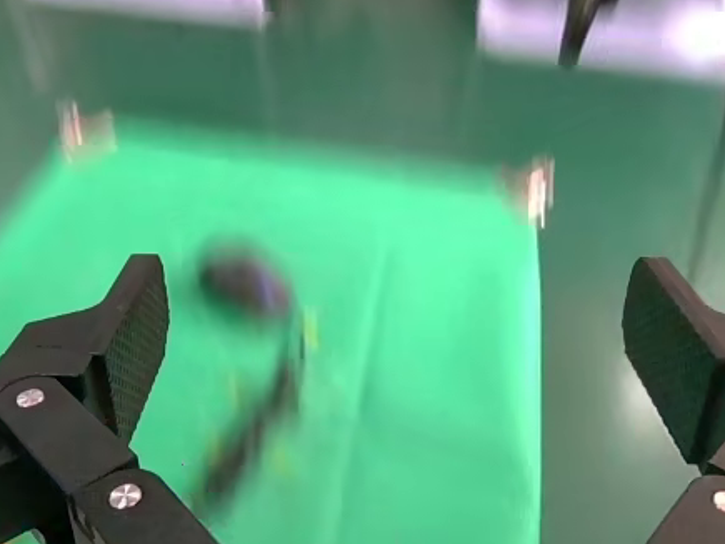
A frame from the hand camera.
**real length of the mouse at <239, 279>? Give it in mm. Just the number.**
91

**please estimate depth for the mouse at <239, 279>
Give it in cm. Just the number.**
64.5

